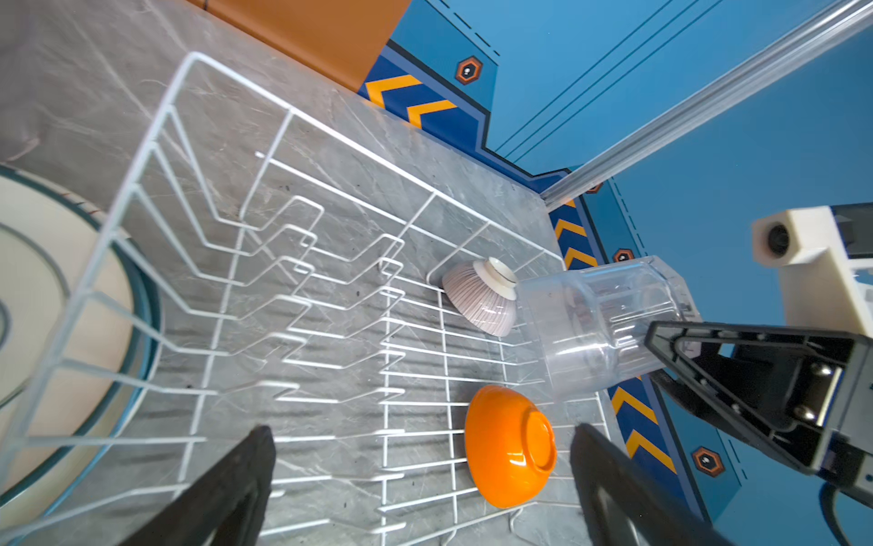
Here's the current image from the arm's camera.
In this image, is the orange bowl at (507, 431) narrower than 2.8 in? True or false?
False
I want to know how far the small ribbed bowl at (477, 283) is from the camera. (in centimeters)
37.3 cm
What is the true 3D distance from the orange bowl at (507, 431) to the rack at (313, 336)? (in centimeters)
21.4 cm
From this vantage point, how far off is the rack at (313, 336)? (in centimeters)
29.1 cm
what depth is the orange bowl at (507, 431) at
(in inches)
12.3 in
